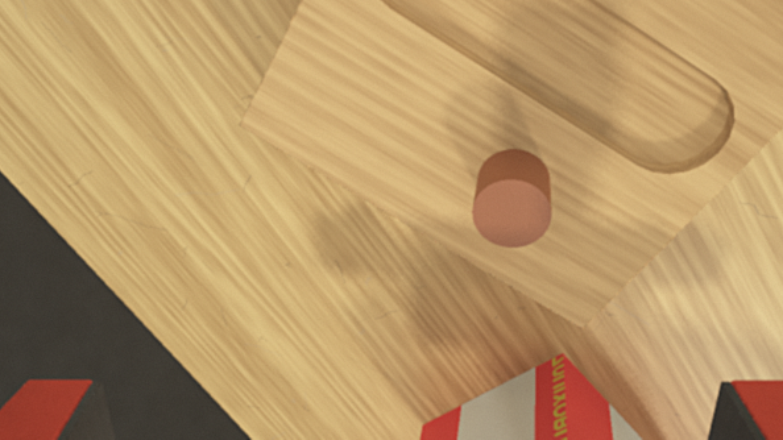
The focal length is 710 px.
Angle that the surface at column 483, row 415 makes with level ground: 90 deg
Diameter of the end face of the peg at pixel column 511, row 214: 0.9 inches
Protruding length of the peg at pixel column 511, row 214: 0.8 inches
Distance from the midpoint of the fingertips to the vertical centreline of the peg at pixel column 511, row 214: 1.3 inches
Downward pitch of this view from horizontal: 58 deg
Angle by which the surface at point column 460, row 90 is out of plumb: 90 deg
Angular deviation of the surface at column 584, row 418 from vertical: 0 deg
